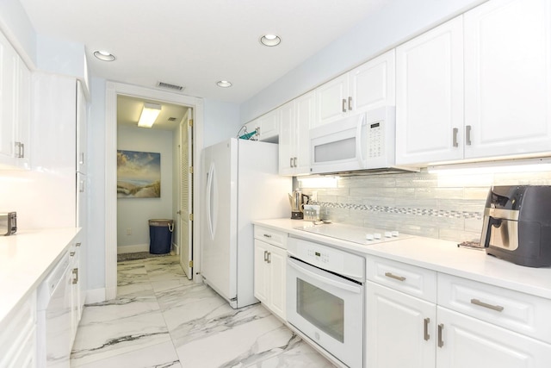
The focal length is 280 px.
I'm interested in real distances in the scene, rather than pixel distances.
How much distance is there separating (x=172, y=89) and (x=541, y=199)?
3.33 metres

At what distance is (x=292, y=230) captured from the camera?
2.21 meters

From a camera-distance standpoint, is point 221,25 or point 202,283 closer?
point 221,25

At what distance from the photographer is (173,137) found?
5.61 m

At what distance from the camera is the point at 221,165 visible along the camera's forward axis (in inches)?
116

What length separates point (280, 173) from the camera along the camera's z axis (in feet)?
9.68

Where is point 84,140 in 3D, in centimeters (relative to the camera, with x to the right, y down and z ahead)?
(-180, -41, 265)

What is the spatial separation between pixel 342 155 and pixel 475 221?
918mm

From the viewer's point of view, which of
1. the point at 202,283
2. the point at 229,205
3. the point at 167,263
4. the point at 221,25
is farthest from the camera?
the point at 167,263

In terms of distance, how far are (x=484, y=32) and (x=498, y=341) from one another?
1360 mm

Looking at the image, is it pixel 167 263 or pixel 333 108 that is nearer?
pixel 333 108

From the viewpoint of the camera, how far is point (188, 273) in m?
3.69

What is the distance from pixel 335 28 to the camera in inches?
80.5

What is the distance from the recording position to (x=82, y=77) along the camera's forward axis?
225cm

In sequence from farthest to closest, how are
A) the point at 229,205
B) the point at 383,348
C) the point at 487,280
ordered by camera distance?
the point at 229,205
the point at 383,348
the point at 487,280

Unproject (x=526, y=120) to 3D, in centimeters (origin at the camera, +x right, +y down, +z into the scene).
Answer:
(108, -28, 122)

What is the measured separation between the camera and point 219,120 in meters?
3.72

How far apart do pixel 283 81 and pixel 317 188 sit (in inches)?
44.9

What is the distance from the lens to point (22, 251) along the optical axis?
1.46m

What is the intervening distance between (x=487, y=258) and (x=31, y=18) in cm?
310

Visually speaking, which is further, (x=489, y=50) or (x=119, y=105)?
(x=119, y=105)

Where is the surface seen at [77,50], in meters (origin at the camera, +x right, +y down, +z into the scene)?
(-1.58, -1.06, 2.24)

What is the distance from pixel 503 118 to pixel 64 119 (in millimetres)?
2869
